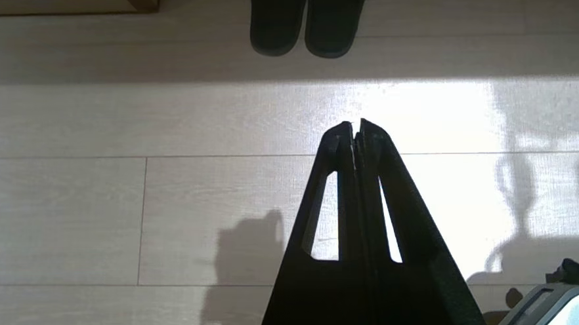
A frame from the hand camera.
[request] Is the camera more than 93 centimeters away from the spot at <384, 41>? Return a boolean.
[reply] False
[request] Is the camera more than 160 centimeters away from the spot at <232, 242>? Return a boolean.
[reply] False
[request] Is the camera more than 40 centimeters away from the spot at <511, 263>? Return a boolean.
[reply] True
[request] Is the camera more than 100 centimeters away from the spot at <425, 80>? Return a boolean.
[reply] False
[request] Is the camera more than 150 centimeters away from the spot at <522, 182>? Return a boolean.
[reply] False
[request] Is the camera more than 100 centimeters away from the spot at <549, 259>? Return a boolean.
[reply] False
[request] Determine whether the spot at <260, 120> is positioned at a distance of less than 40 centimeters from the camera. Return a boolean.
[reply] False
